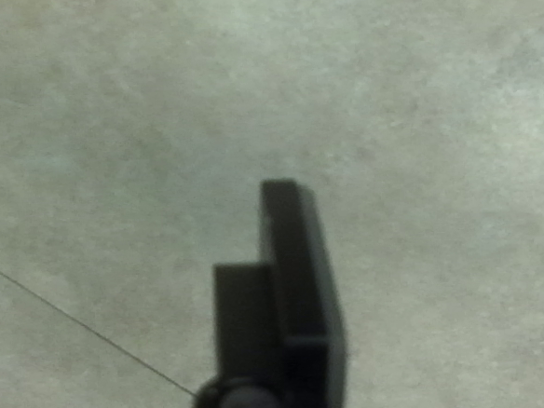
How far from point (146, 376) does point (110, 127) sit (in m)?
0.088

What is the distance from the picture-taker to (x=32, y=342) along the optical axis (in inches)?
11.51

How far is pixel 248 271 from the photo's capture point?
0.456ft

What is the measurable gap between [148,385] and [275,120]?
9.9 centimetres

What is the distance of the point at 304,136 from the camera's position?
257 millimetres

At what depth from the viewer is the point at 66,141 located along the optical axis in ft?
0.831

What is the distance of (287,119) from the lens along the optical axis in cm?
25.3

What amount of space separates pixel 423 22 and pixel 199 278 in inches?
3.73

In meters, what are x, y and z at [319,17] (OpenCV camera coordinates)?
(0.011, -0.044, 0.238)

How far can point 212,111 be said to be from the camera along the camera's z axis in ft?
0.824

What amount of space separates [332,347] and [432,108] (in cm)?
15.0

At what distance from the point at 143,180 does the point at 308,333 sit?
15.5cm

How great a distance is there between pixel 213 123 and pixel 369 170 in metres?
0.043

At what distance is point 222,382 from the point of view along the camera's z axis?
0.111 m

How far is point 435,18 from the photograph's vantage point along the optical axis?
24.0cm

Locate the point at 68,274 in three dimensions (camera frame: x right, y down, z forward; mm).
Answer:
(-57, 20, 278)

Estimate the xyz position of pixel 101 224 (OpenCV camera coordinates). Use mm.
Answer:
(-46, 6, 269)

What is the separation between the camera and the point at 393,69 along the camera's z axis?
0.247 meters
